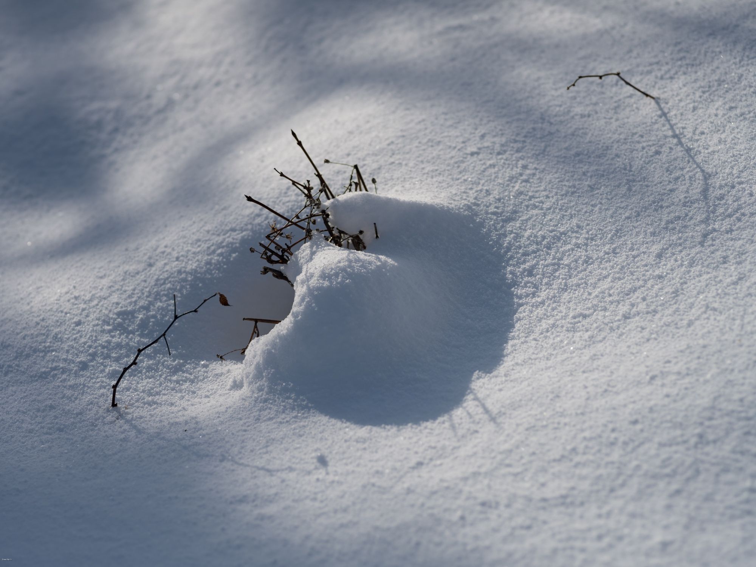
Q: Can you estimate how wide the snow-covered plant actually is?
A) 0.297m
B) 0.152m
C) 0.581m
A: B)
Q: How far does the camera sit from the snow-covered plant?
A) 0.344m
B) 0.533m
C) 1.276m
D) 0.824m
A: D)
Q: Straight-line distance, the snow-covered plant at 307,217 to the thin twig at 155,341?
A) 0.197m
B) 0.100m
A: A)
